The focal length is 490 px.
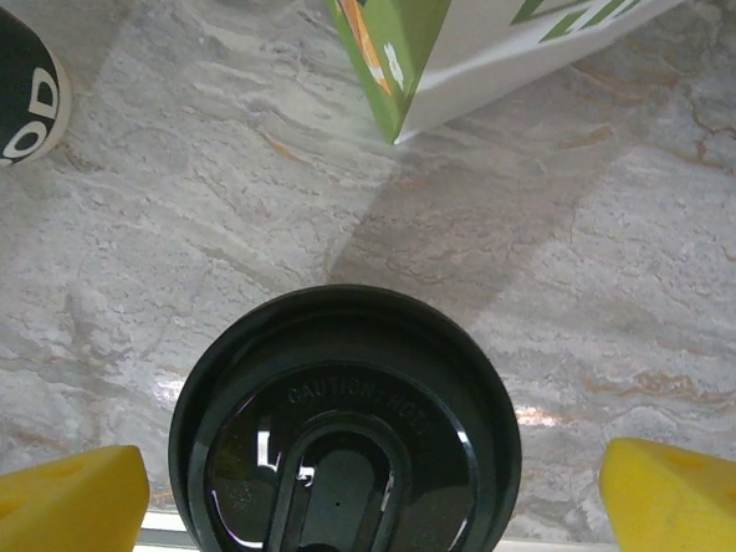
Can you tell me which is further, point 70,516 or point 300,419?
point 300,419

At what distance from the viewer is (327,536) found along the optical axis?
4.30 inches

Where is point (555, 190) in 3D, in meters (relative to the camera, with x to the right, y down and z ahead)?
(0.085, -0.039, 0.221)

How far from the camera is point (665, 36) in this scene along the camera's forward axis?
214 mm

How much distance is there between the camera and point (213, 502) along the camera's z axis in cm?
11.0

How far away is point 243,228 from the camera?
225 mm

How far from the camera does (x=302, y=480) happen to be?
108mm

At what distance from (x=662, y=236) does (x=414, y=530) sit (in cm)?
18.5

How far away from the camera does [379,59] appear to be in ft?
0.491

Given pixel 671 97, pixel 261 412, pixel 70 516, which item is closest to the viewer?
pixel 70 516

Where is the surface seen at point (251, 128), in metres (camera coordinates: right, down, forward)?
(-0.053, -0.067, 0.220)

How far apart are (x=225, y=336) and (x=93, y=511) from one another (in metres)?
0.048

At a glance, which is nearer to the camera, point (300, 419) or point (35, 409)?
point (300, 419)

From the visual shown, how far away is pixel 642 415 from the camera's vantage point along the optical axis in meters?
0.232

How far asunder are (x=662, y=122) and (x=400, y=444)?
0.650 feet

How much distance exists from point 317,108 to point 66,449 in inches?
8.10

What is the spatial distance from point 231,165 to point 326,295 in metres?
0.128

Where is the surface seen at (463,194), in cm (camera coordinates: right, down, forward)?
(4.3, -3.7, 22.2)

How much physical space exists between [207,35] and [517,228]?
164 mm

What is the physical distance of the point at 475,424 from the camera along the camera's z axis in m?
0.108

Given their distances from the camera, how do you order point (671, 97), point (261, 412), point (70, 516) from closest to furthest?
point (70, 516) → point (261, 412) → point (671, 97)

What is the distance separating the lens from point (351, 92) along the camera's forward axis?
218mm

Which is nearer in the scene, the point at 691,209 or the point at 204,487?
the point at 204,487
